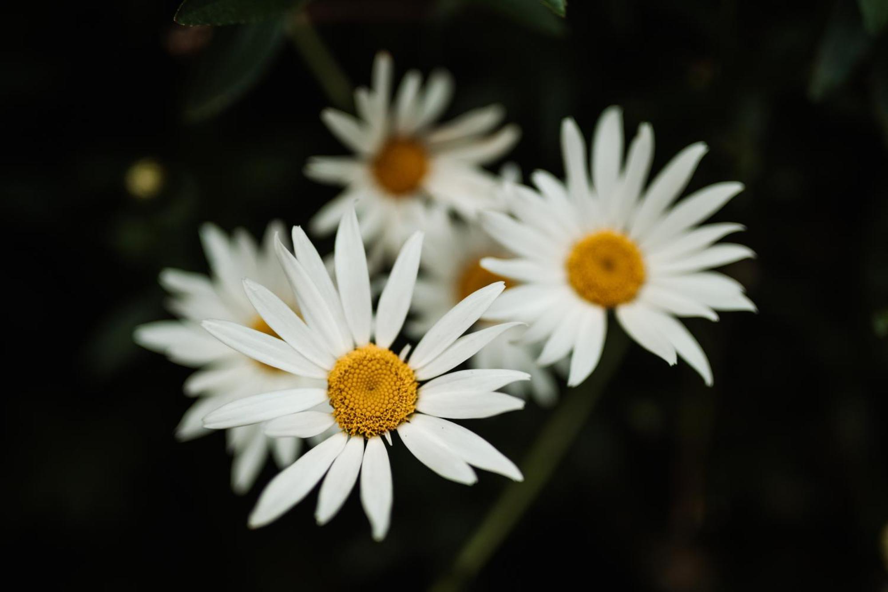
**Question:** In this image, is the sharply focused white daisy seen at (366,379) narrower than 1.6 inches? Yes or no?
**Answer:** no

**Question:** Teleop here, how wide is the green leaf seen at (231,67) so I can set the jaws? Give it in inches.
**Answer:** Something like 0.4 inches.

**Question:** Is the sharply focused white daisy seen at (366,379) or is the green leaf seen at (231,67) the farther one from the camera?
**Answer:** It would be the green leaf.

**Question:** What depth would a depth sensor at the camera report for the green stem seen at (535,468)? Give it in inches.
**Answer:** 8.5 inches, roughly.

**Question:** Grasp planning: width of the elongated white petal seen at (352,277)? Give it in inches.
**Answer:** The elongated white petal seen at (352,277): about 0.2 inches.

